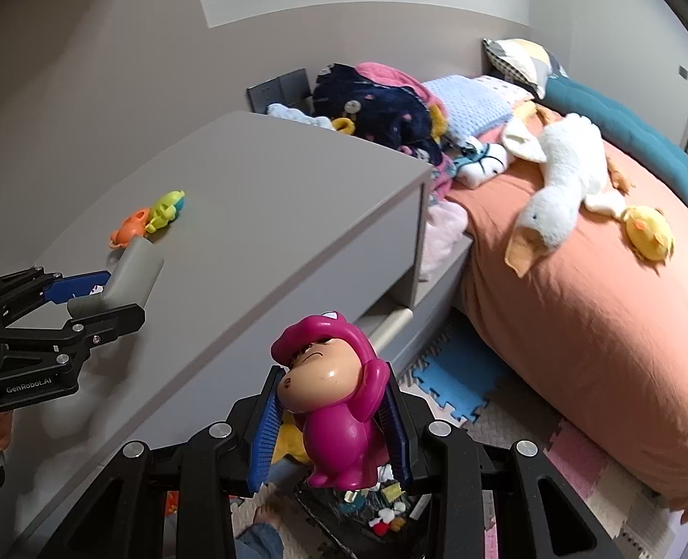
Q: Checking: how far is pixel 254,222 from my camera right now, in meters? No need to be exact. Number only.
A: 0.30
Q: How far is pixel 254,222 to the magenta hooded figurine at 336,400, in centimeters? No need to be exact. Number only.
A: 25
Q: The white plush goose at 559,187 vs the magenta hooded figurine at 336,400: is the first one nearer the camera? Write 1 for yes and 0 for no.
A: 0
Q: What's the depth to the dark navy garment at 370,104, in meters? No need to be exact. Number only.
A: 0.53
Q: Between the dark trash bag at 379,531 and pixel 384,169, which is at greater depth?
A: dark trash bag at 379,531
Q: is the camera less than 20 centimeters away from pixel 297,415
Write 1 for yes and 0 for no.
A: 1
